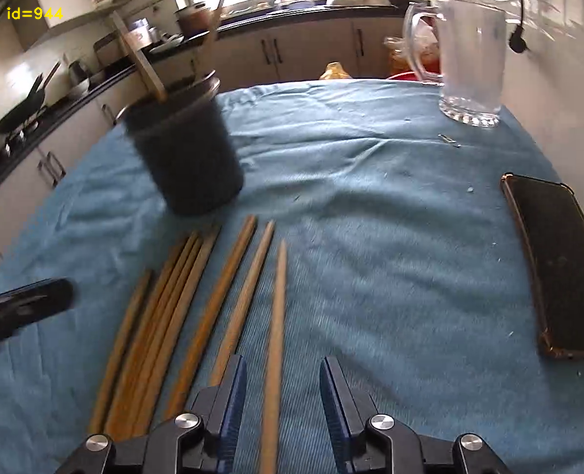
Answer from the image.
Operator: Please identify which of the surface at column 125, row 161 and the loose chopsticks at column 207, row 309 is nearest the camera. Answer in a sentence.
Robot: Between the surface at column 125, row 161 and the loose chopsticks at column 207, row 309, the lens is nearest to the loose chopsticks at column 207, row 309.
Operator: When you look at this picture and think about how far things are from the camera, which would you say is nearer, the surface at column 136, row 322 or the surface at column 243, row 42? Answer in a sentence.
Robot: Between the surface at column 136, row 322 and the surface at column 243, row 42, the one closer to the camera is the surface at column 136, row 322.
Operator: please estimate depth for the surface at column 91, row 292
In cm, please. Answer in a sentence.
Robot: The camera sees the surface at column 91, row 292 at a depth of 21.0 centimetres.
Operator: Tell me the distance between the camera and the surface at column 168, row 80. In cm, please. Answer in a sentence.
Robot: From the lens, the surface at column 168, row 80 is about 137.0 centimetres away.
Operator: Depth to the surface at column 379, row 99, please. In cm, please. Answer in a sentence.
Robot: The depth of the surface at column 379, row 99 is 35.9 centimetres.
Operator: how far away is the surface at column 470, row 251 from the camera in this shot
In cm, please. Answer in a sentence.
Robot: The estimated depth of the surface at column 470, row 251 from the camera is 17.4 centimetres.
